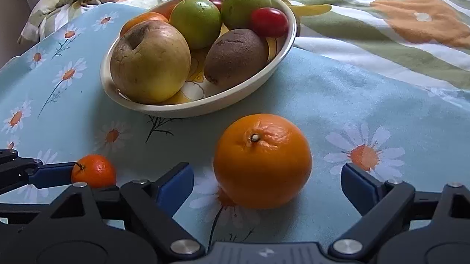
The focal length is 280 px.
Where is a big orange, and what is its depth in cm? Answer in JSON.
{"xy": [262, 160], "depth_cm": 14.6}
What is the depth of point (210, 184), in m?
0.188
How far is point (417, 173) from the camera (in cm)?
17.5
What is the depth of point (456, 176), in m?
0.166
